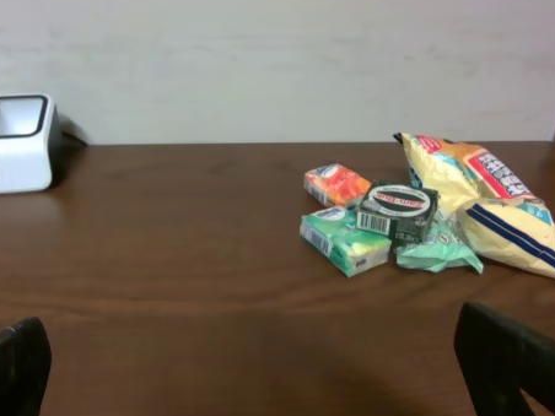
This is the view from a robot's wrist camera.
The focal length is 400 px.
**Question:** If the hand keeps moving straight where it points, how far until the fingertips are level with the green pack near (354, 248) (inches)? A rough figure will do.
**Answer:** Still 9in.

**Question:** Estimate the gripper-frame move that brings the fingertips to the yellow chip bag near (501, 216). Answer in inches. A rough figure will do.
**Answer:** It's 9in to the right, 3in down and 9in forward in the gripper's frame.

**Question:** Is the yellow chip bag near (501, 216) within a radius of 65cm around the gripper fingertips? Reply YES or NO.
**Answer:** YES

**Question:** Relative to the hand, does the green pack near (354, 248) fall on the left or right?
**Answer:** Right, no doubt.

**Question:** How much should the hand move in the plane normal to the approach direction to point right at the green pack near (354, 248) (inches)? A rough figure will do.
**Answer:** To center the green pack near (354, 248) on the tool axis, the gripper moves 4in to the right and 5in down.

